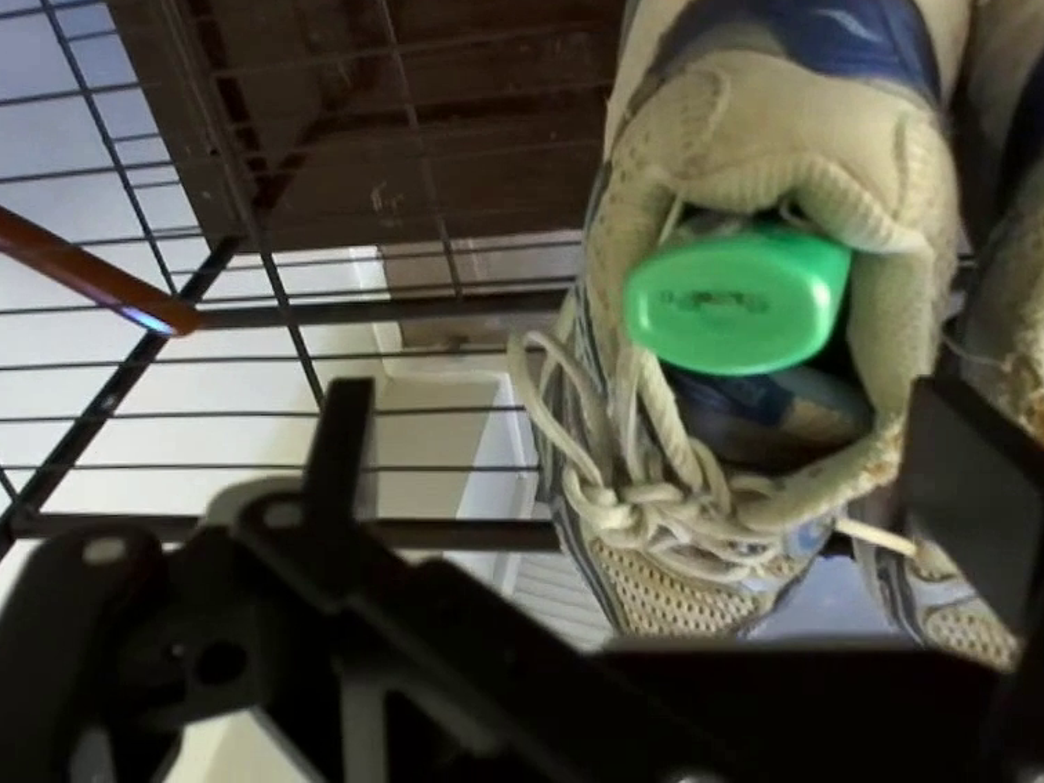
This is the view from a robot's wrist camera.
need width of the green bottle located at [738, 300]
Report lengths in cm. Best guess: 2.9 cm.
What distance separates the laced running sneaker located at [793, 115] from the green bottle located at [738, 300]? Report lengths in cm. Around 3.7 cm.
The green bottle located at [738, 300] — real length? Report lengths in cm. Looks like 4.1 cm.
